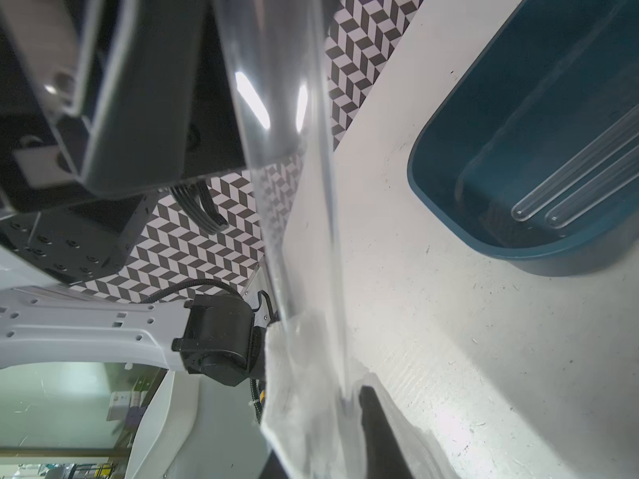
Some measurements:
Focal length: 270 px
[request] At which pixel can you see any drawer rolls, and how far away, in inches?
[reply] The camera can't see the drawer rolls from here.
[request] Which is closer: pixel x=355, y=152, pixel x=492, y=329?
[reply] Pixel x=492, y=329.
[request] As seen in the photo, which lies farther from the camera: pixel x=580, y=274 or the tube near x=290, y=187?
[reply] Pixel x=580, y=274.
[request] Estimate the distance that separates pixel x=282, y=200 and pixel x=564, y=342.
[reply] 9.3 in.
